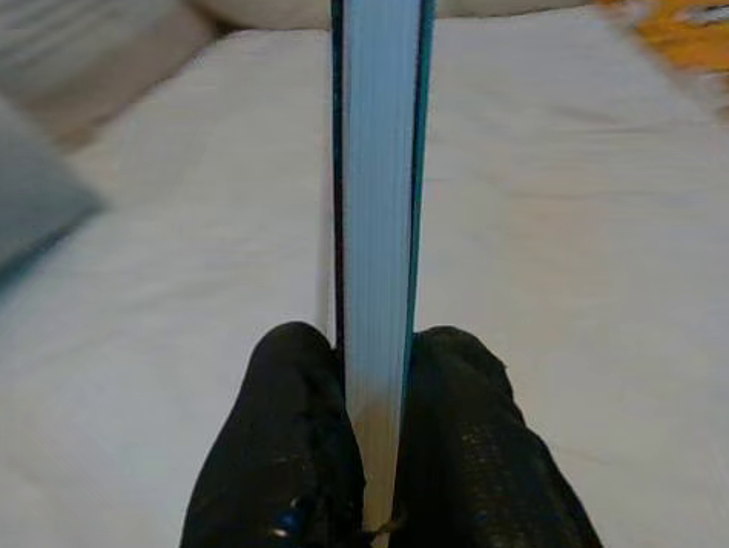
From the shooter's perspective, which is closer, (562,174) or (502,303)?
(502,303)

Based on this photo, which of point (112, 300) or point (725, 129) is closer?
point (112, 300)

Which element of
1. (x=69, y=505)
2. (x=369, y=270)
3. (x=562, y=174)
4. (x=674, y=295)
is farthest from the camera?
(x=562, y=174)

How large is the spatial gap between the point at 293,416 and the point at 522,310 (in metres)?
0.397

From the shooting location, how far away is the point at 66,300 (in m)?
0.477

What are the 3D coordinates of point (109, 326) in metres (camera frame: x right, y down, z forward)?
(-0.190, 0.039, 0.447)

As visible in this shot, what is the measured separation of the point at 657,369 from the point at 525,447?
366 mm

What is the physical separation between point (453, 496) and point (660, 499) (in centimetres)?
30.7

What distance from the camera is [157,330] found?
0.440 m

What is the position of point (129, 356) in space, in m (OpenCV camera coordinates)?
(-0.163, 0.058, 0.417)

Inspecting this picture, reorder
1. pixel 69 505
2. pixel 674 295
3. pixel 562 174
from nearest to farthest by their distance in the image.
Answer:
1. pixel 69 505
2. pixel 674 295
3. pixel 562 174

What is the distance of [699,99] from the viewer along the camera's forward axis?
2.434 feet

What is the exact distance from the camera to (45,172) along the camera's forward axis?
0.529 metres

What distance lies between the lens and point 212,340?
430mm

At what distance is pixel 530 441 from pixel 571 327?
0.380 meters

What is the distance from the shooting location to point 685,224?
52.9 centimetres

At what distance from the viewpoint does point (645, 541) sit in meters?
0.304

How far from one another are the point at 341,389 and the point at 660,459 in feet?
1.047

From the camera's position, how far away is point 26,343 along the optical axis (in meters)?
0.433

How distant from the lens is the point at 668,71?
2.719ft

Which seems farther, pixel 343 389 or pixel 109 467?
pixel 109 467

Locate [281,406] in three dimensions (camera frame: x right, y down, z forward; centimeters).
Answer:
(-1.0, 1.5, 7.2)

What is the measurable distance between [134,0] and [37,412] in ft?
2.529
